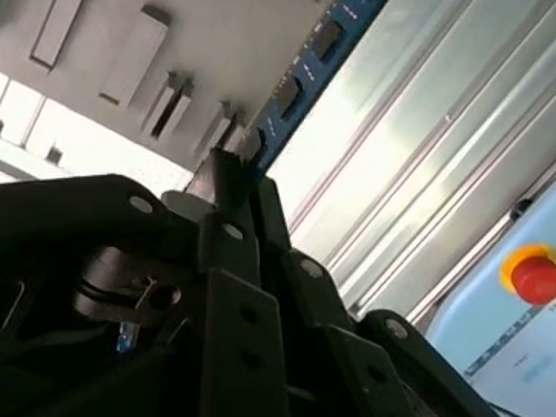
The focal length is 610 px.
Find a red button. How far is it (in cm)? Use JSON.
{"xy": [539, 279], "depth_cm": 36.0}
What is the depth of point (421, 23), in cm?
33.5
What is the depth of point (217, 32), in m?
0.336
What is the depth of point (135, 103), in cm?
35.6
